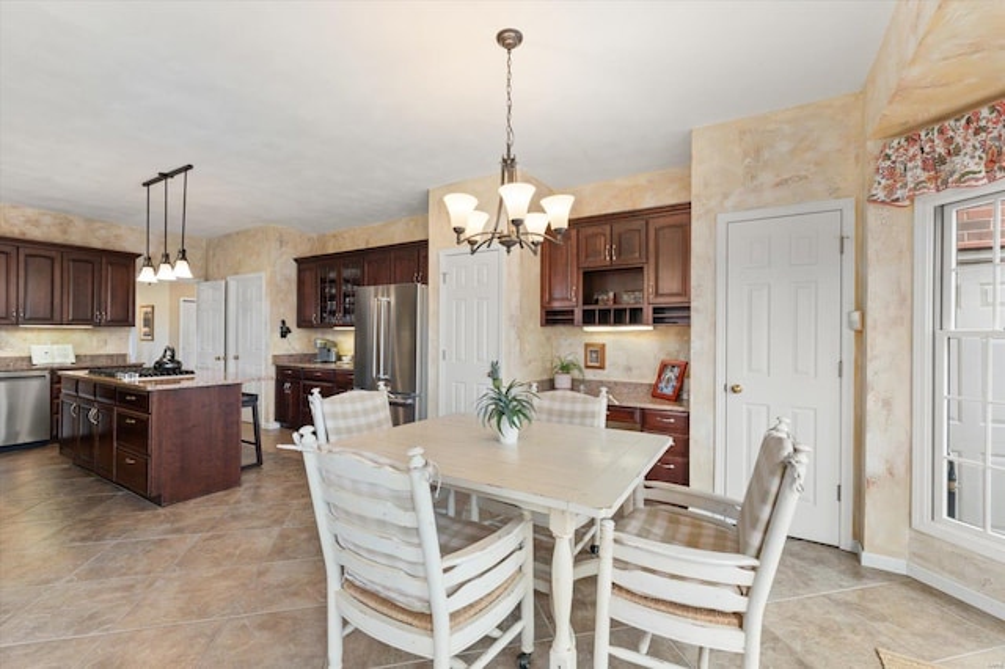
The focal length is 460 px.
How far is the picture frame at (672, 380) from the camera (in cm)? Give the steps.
Opposite edges: (674, 359), (665, 400)
True size ≈ 35.2 cm
Apparent size = √((674 - 665)² + (400 - 359)²) = 42 px
Depth = focal length × true size / apparent size = 460 × 35.2 / 42 = 385.5 cm
